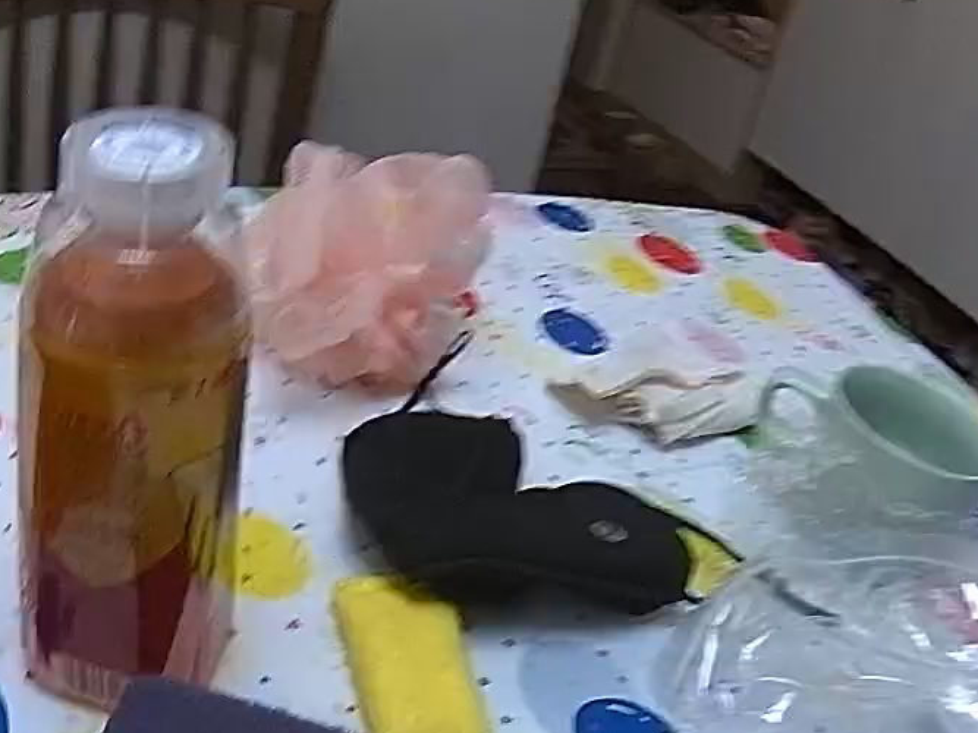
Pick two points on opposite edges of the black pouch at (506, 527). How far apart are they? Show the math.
True span ≈ 14.6 cm
Edges: (344, 444), (662, 607)
Span in pixels = √((662 - 344)² + (607 - 444)²) = 357 px
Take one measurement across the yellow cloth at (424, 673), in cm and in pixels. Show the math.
True span ≈ 4.1 cm
Edges: (354, 697), (469, 658)
Span in pixels = √((469 - 354)² + (697 - 658)²) = 121 px
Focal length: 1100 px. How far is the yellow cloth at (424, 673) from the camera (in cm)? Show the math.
Depth = focal length · true span / span in pixels = 1100 · 4.1 / 121 = 37.3 cm
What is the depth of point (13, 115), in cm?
110.7
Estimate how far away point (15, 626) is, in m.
0.35
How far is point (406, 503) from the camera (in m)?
0.40
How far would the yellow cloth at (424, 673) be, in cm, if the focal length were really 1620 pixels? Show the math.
Depth = focal length · true span / span in pixels = 1620 · 4.1 / 121 = 54.9 cm
